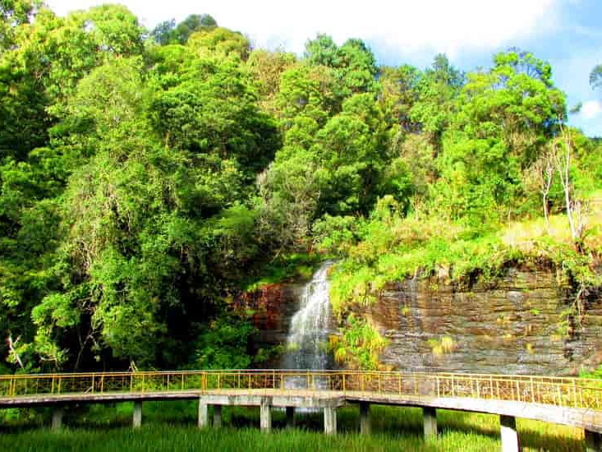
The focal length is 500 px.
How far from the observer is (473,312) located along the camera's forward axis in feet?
60.6

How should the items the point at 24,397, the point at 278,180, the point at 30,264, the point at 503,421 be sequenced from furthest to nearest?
the point at 278,180 → the point at 30,264 → the point at 24,397 → the point at 503,421

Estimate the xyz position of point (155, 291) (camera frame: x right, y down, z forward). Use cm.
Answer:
(-542, 243, 1856)

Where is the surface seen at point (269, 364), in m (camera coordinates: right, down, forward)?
(-1.30, 5.74, 20.68)

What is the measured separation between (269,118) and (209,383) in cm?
2005

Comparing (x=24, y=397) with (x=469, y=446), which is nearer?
(x=469, y=446)

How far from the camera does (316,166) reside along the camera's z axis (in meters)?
29.1

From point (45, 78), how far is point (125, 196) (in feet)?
42.4

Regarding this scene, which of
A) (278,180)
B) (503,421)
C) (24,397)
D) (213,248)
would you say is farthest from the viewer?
(278,180)

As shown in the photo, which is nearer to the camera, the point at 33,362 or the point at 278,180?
the point at 33,362

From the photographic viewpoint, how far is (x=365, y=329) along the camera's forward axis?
20089 millimetres

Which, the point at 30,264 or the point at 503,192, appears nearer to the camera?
the point at 30,264

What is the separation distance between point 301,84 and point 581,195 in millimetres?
19136

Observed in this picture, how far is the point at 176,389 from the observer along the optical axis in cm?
1684

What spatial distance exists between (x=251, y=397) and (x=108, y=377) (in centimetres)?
839

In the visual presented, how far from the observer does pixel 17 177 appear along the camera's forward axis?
19.9 meters

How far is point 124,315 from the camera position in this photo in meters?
17.2

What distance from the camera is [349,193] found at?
29778mm

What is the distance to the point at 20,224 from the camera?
771 inches

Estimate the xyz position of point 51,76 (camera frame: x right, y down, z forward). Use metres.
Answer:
(-13.53, -8.08, 26.96)

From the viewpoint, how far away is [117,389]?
18.9 meters

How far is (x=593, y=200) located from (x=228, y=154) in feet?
63.6

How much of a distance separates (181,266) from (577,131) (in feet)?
81.7
